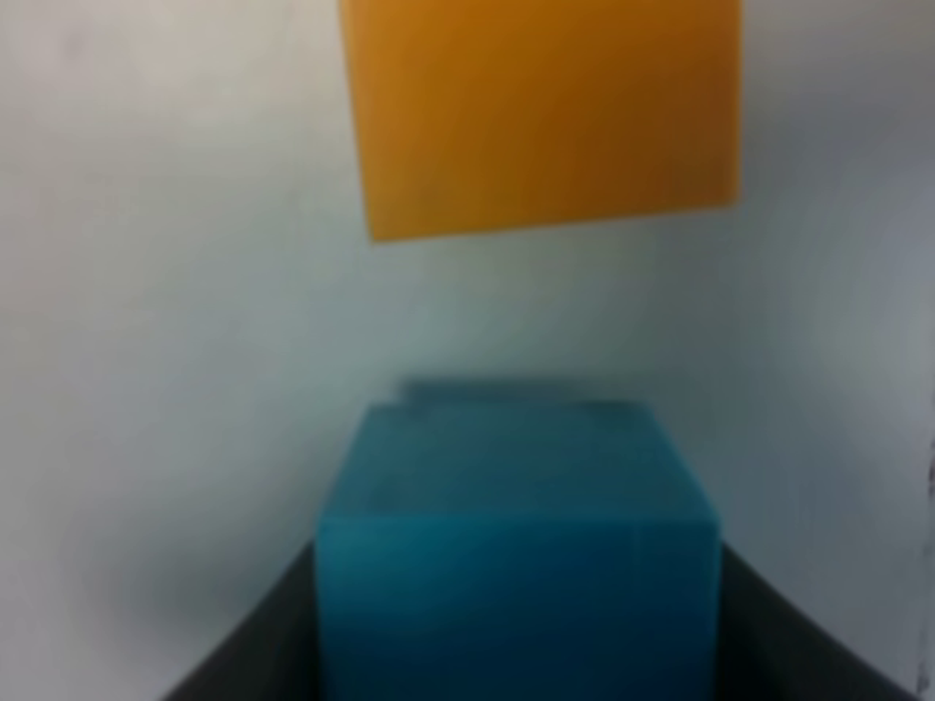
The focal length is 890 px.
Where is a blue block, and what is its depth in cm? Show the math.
Pixel: (514, 551)
Edge pixels: (316, 552), (719, 552)
Size in pixels = 719 - 316 = 403 px
Actual size ≈ 4.6 cm
Distance from the camera = focal length · actual size / size in pixels = 890 · 4.6 / 403 = 10.2 cm
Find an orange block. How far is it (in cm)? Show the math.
Pixel: (507, 113)
Edge pixels: (357, 119), (738, 119)
Size in pixels = 738 - 357 = 381 px
Actual size ≈ 4.2 cm
Distance from the camera = focal length · actual size / size in pixels = 890 · 4.2 / 381 = 9.8 cm
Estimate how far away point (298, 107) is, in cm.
12.5
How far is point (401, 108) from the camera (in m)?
0.097
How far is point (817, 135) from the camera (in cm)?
13.5
